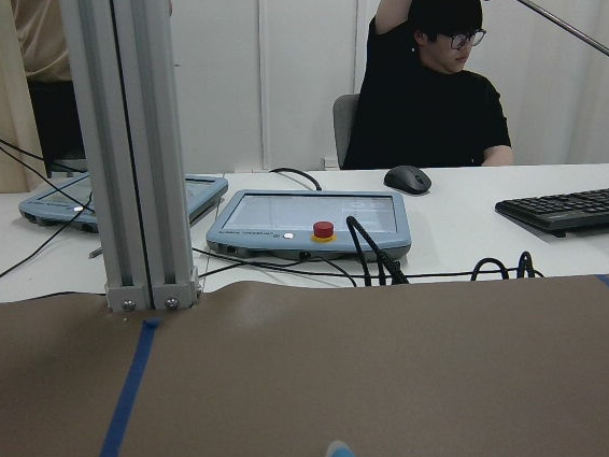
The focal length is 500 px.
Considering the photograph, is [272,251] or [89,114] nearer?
[89,114]

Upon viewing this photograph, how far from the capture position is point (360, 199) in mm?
855

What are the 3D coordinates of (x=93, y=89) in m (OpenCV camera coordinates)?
(-0.139, -0.092, 0.331)

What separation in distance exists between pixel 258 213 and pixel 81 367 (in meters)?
0.483

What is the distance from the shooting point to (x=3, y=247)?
2.502ft

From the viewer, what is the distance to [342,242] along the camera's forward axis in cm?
69.0

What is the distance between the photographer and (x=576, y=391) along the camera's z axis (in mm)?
320

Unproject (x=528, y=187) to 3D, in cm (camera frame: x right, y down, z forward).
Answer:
(46.2, -8.4, 100.9)

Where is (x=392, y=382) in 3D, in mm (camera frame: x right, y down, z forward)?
(59, 103, 330)

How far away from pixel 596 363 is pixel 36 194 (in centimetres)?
97.4

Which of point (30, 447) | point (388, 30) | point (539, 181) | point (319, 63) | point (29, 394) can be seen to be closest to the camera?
point (30, 447)

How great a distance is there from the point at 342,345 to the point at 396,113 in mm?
1224

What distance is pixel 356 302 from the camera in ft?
1.379

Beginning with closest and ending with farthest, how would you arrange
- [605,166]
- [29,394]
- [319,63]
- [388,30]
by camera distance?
[29,394], [605,166], [388,30], [319,63]

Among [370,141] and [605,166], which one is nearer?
[605,166]

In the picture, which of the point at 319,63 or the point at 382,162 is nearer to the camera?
the point at 382,162

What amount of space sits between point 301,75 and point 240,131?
14.96 inches

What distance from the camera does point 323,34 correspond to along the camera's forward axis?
220.0 centimetres

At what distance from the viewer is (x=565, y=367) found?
34.4 centimetres

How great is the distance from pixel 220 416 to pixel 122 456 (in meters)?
0.057

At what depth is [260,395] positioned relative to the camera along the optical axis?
1.051 ft

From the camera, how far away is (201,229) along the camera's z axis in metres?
0.818

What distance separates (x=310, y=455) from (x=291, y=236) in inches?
17.73
